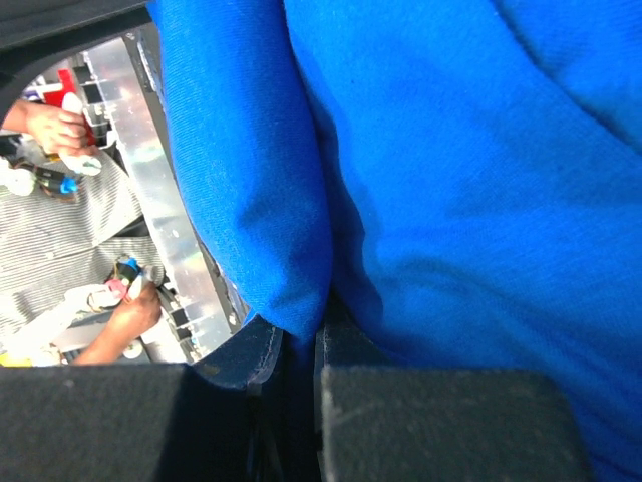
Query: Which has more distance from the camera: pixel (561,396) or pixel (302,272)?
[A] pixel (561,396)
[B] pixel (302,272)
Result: [B] pixel (302,272)
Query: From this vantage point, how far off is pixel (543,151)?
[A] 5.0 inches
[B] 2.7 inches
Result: [B] 2.7 inches
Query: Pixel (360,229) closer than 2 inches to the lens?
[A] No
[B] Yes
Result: [A] No
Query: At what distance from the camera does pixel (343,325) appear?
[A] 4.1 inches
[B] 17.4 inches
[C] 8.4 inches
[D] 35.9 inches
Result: [A] 4.1 inches
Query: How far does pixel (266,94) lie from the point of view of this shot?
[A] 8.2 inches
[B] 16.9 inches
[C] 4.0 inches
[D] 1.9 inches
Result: [C] 4.0 inches
